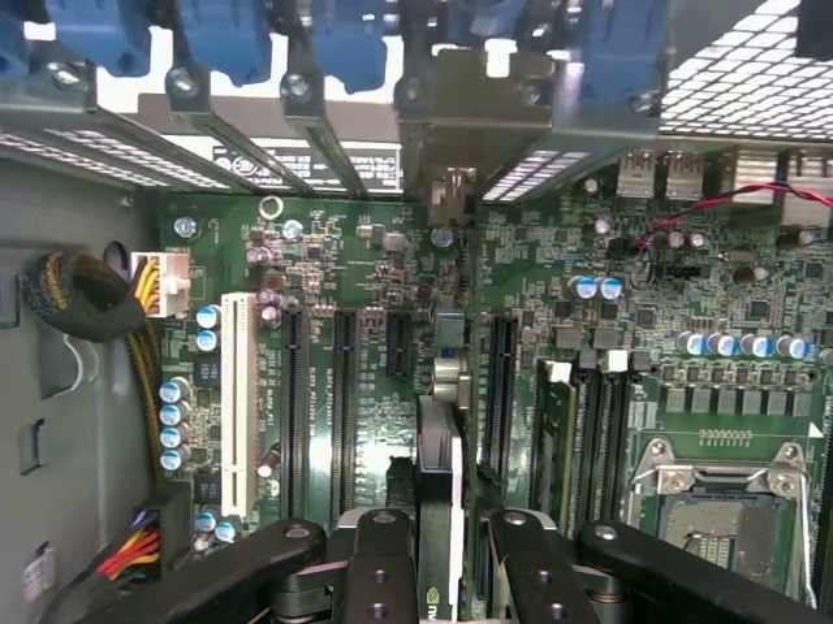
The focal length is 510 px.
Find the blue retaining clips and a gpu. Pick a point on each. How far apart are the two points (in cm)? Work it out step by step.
Blue retaining clips: at (349, 39), depth ≈ 7.8 cm
Gpu: at (439, 499), depth ≈ 13.6 cm
Gap across the image ≈ 9.3 cm
Depth gap = 13.6 - 7.8 = 5.8 cm
Total distance = sqrt(gap across the image^2 + depth gap^2) = sqrt(9.3^2 + 5.8^2) = 11.0 cm
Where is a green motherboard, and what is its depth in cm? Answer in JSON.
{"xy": [379, 416], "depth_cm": 20.7}
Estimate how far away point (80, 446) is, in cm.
16.7
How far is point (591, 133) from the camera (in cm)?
9.2
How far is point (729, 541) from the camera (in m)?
0.212
